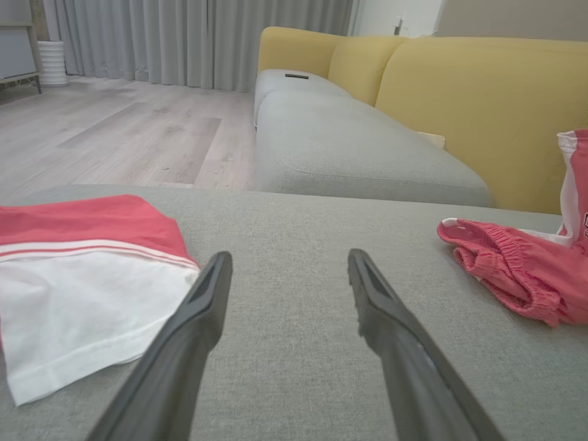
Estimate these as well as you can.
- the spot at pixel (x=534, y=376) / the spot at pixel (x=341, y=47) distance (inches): 102.7
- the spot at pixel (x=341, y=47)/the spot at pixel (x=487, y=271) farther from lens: spot at pixel (x=341, y=47)
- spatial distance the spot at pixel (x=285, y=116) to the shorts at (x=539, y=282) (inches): 34.8
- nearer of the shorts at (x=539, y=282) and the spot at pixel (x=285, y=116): shorts at (x=539, y=282)
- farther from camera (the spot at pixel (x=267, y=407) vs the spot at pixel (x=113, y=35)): spot at pixel (x=113, y=35)
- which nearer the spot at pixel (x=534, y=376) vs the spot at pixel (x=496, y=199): spot at pixel (x=534, y=376)
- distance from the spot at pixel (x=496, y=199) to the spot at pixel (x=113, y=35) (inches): 155.8
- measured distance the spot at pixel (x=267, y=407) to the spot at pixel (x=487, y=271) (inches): 8.8
